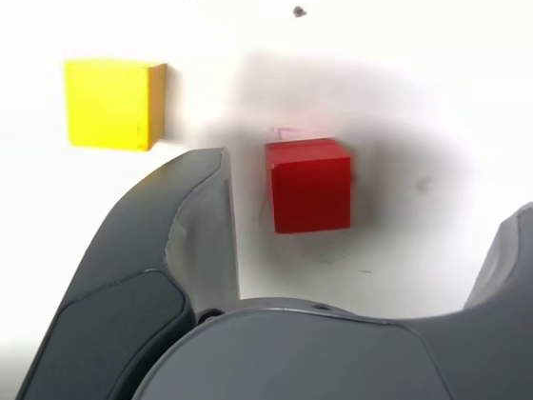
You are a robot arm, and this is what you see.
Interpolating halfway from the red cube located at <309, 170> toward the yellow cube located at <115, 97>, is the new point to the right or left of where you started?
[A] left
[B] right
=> A
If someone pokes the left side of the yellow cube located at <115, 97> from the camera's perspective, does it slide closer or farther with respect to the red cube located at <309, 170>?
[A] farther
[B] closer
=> B
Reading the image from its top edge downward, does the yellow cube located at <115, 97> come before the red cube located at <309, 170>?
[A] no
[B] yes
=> B
